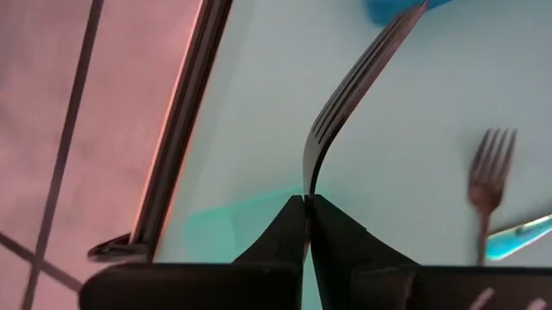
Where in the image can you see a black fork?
(346, 95)

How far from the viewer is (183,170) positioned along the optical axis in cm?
31.1

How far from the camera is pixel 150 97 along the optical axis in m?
1.28

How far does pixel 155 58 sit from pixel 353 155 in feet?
4.19

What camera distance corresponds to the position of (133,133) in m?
1.30

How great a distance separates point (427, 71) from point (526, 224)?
146 mm

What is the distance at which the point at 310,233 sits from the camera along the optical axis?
9.0cm

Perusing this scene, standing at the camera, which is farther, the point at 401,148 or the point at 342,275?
the point at 401,148

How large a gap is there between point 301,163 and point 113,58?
144.7 cm

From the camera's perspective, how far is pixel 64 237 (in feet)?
4.75

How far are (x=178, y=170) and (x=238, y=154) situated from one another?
0.07 m

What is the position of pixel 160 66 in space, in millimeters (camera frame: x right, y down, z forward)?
(-534, -414, 1260)

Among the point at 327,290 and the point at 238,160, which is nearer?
the point at 327,290

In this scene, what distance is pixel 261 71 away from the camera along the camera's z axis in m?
0.28

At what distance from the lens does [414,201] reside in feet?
0.80

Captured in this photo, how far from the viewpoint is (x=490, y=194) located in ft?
0.74

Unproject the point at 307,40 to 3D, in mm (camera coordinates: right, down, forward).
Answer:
(28, -114, 269)

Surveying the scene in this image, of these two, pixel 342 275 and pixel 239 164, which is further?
pixel 239 164
